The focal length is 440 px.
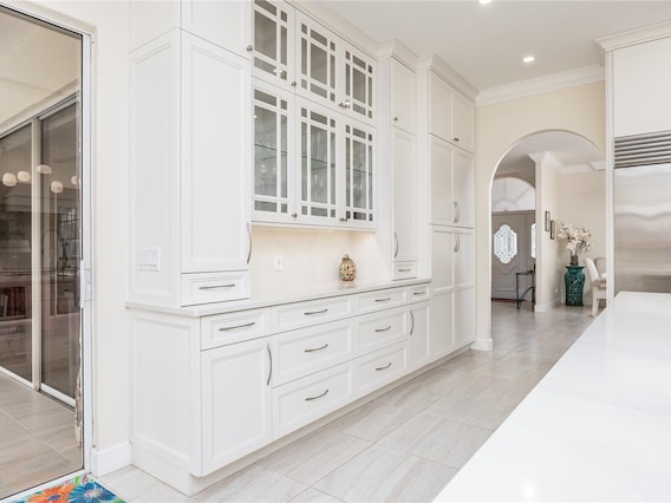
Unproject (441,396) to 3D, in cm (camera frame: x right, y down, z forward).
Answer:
(86, 117, 357)

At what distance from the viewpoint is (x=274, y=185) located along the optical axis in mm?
2822

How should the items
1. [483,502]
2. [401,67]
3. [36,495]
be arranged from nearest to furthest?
[483,502], [36,495], [401,67]

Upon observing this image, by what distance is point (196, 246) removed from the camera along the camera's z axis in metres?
2.23

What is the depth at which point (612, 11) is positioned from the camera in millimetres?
3308

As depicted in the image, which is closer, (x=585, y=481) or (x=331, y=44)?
(x=585, y=481)

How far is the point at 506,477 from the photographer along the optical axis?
0.50 metres

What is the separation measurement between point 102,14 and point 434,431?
3157mm

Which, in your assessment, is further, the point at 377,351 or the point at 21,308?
the point at 377,351

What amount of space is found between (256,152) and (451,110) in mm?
2642

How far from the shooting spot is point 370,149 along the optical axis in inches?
147

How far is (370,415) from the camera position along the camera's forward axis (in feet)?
10.4

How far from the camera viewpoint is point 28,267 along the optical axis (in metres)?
2.27

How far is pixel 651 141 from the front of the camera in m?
3.54

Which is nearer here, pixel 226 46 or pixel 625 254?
pixel 226 46

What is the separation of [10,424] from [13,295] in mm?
710

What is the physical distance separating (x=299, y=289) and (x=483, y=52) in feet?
9.10

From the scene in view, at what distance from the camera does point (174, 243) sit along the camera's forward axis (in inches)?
85.2

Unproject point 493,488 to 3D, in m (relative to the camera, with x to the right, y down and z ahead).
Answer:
(0.17, 0.25, 0.47)

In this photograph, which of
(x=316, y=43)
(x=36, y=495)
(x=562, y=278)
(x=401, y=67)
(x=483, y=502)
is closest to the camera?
(x=483, y=502)

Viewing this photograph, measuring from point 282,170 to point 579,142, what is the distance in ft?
20.6

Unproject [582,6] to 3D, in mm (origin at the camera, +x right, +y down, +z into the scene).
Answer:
(1819, -1802, 3250)

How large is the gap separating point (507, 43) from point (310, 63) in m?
1.88
